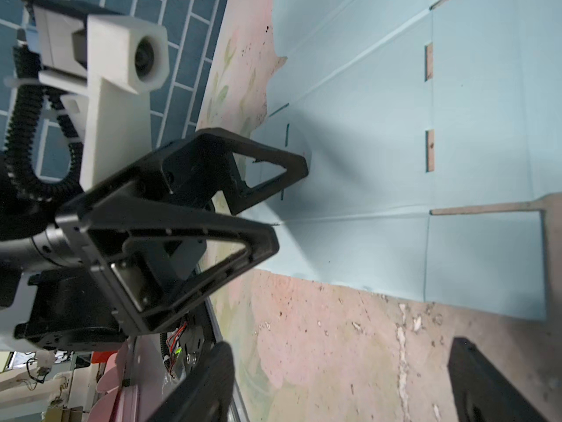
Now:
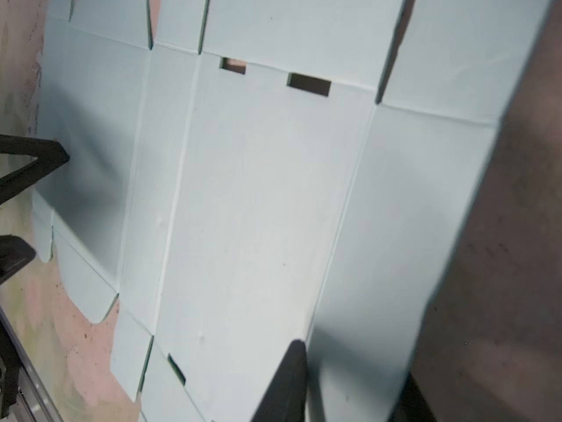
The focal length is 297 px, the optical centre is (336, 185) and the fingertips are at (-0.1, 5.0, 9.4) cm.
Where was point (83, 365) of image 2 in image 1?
[272, 343]
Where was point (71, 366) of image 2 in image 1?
[261, 343]
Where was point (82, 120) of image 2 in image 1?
[322, 136]
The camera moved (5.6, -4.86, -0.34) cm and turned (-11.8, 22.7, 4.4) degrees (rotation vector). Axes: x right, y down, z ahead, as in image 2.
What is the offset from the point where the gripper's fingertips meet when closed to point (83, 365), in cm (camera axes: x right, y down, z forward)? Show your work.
In image 1: (272, 343)
Lens distortion: small
With the camera's turn undone = (272, 343) rotated by (11.8, -22.7, -4.4) degrees = (155, 299)
Disparity in x = 155 - 83 = 72 px
Pixels from centre = 155 - 336 = -181 px
Depth = (focal length * move right - pixels from centre * move ahead) / disparity = (297 * 5.6 - (-181) * (-0.34)) / 72 = (1663.2 - 61.54) / 72 = 1601.66 / 72 = 22.2 cm
Right of the camera ≈ -19.1 cm
Down from the camera ≈ 12.6 cm
From the fingertips = (right, down, depth) - fingertips = (-19.1, 12.6, 22.2) - (-0.1, 5.0, 9.4) = (-19.0, 7.6, 12.8) cm
Is that point where the fingertips would close? no
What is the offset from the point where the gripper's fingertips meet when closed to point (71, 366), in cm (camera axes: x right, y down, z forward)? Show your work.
In image 1: (261, 343)
Lens distortion: small
With the camera's turn undone = (261, 343) rotated by (11.8, -22.7, -4.4) degrees = (141, 302)
Disparity in x = 141 - 71 = 70 px
Pixels from centre = 141 - 336 = -195 px
Depth = (focal length * move right - pixels from centre * move ahead) / disparity = (297 * 5.6 - (-195) * (-0.34)) / 70 = (1663.2 - 66.3) / 70 = 1596.9 / 70 = 22.8 cm
Right of the camera ≈ -20.5 cm
Down from the camera ≈ 13.0 cm
From the fingertips = (right, down, depth) - fingertips = (-20.5, 13.0, 22.8) - (-0.1, 5.0, 9.4) = (-20.4, 8.0, 13.4) cm
Is that point where the fingertips would close? no
